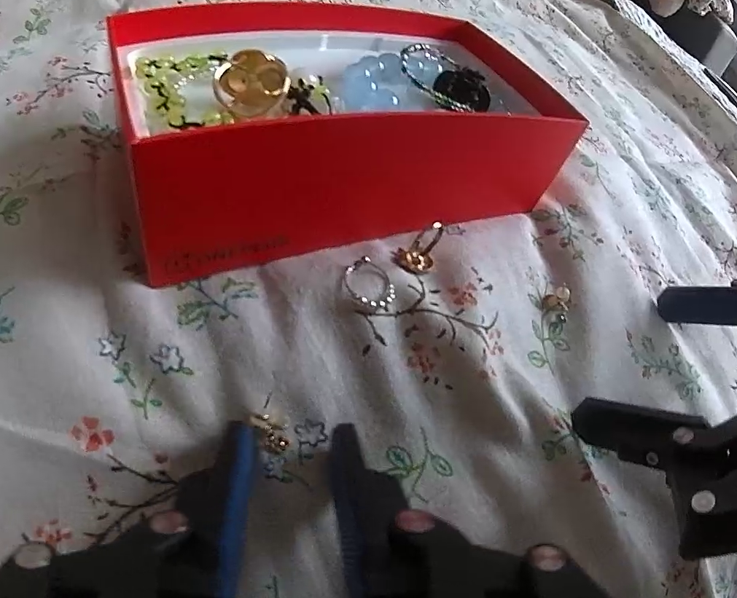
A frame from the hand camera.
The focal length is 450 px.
[request] Which one is farther, camera-wise: the spot at pixel 663,427 or the spot at pixel 551,325?
(a) the spot at pixel 551,325 (b) the spot at pixel 663,427
[reply] a
[request] Which one is farther, camera-wise: the spot at pixel 48,58 or the spot at pixel 55,306?
(a) the spot at pixel 48,58 (b) the spot at pixel 55,306
[reply] a
[request] Which one is farther, camera-wise: the spot at pixel 135,135 or the spot at pixel 433,465?
(a) the spot at pixel 135,135 (b) the spot at pixel 433,465
[reply] b
[request] what depth is the spot at pixel 39,383 at
(a) 9.7 centimeters (b) 25.6 centimeters (c) 15.8 centimeters (d) 6.0 centimeters
[reply] a
[request] how far is it the spot at pixel 551,325 to the spot at pixel 663,427
(a) 6.6 centimeters (b) 13.9 centimeters (c) 29.6 centimeters
[reply] a
